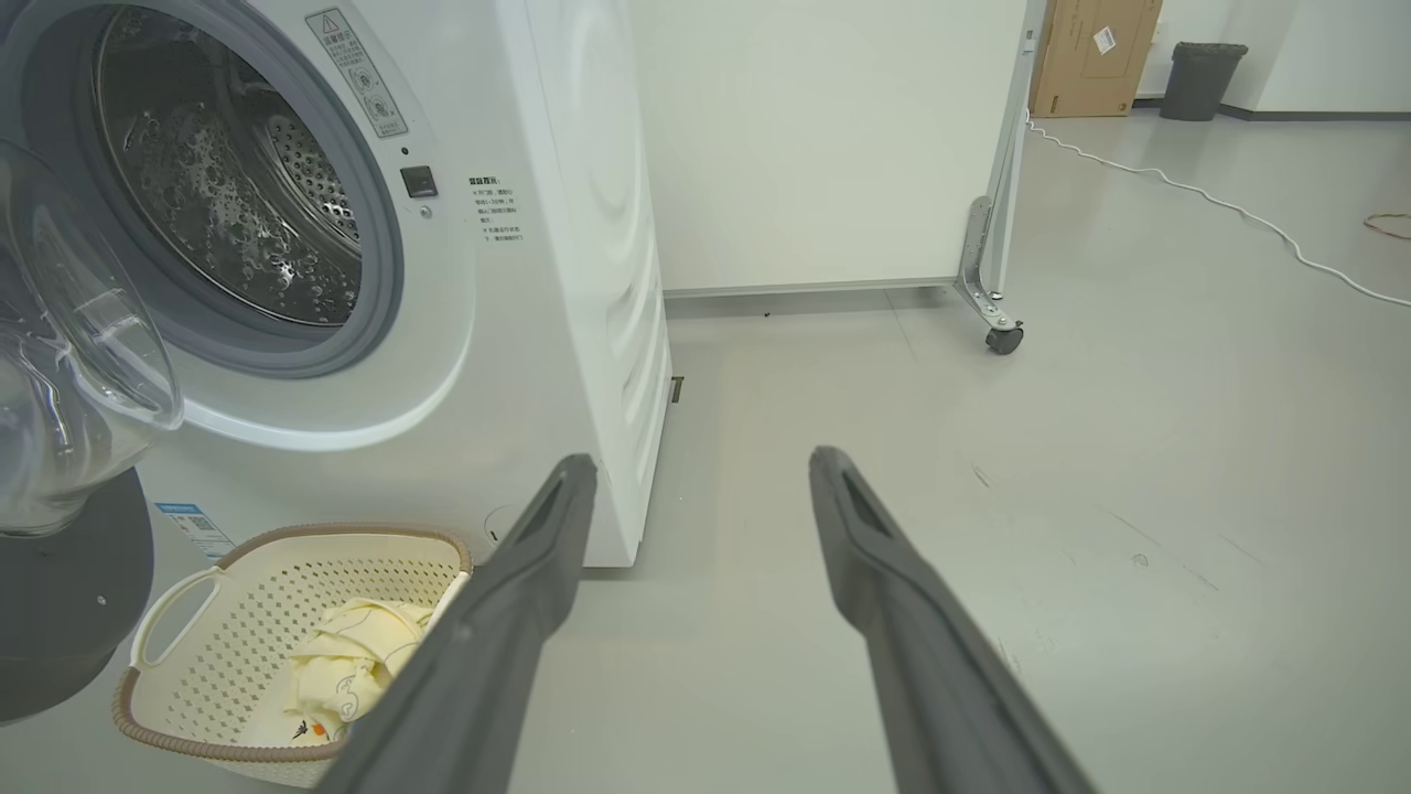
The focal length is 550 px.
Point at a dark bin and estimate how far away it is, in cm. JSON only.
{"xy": [1203, 62], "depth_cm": 221.6}
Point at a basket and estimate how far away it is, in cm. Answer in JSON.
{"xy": [198, 704], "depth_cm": 48.9}
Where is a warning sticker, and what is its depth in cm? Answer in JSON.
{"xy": [335, 34], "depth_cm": 33.5}
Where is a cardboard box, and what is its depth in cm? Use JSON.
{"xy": [1099, 31], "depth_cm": 222.5}
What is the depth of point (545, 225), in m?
0.390
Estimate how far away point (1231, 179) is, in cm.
158.1
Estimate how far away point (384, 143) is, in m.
0.374
